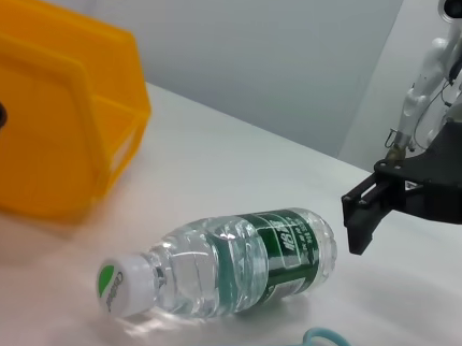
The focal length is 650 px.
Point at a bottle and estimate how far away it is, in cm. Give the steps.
Pixel: (220, 263)
Endpoints: (207, 218), (225, 315)
Size in the image = √((225 − 207)² + (315 − 218)²) = 99 px
Actual size ≈ 5.9 cm
Depth = focal length × actual size ÷ size in the image = 650 × 5.9 ÷ 99 = 38.7 cm
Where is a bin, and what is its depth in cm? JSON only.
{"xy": [33, 120], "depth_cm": 41.8}
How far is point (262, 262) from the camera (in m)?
0.404
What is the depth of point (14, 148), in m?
0.427
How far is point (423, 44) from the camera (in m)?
2.493
